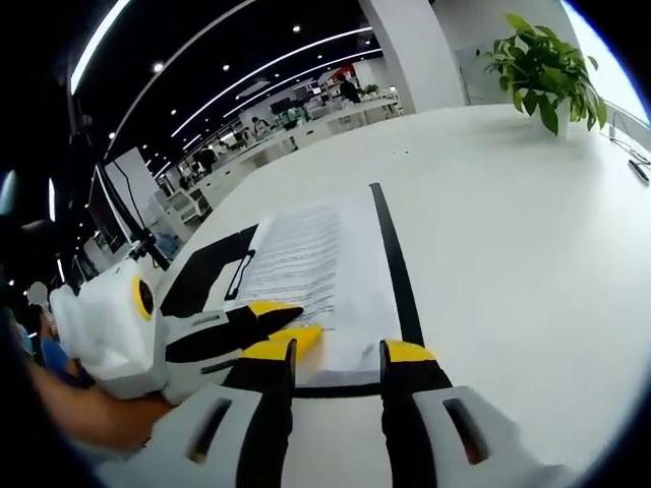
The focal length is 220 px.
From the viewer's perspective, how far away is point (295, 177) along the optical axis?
592mm

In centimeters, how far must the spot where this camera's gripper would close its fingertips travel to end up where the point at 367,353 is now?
2.8

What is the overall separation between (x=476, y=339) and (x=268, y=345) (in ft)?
0.458

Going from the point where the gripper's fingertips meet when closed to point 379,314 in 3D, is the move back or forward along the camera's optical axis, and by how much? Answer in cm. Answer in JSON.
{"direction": "forward", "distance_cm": 3.5}

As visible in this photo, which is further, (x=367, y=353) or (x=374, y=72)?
(x=374, y=72)

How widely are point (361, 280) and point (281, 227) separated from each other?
0.199 m

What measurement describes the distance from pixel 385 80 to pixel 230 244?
22.273 feet

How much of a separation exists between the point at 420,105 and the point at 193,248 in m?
2.671

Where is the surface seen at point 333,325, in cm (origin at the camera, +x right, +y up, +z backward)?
(-0.1, -6.3, -16.9)

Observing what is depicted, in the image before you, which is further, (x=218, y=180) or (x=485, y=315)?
(x=218, y=180)

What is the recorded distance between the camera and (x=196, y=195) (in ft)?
8.574

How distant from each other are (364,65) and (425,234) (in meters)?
6.879

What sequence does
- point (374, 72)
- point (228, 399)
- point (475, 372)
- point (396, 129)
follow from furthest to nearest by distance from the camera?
point (374, 72), point (396, 129), point (475, 372), point (228, 399)

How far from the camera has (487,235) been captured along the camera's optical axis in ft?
0.603

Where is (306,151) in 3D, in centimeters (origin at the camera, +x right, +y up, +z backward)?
(-11.7, 41.3, -84.4)

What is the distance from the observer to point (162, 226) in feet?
9.539

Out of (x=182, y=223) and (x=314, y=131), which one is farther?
(x=182, y=223)

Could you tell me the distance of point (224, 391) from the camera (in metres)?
0.057

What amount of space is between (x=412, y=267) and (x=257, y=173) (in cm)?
94.0

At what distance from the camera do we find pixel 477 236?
0.189 m

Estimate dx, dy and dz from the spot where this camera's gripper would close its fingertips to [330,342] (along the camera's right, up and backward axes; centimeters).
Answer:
(-0.7, -1.2, -3.3)

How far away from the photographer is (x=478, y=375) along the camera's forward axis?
10.1 centimetres

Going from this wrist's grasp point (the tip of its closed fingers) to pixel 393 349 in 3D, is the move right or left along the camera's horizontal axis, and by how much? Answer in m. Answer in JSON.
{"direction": "right", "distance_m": 0.025}

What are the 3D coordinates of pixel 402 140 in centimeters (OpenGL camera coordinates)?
(18.7, 29.7, -51.6)

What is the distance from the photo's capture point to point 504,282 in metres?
0.141

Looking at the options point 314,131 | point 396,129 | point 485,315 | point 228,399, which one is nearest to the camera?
point 228,399

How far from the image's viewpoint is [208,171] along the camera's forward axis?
3.574 metres
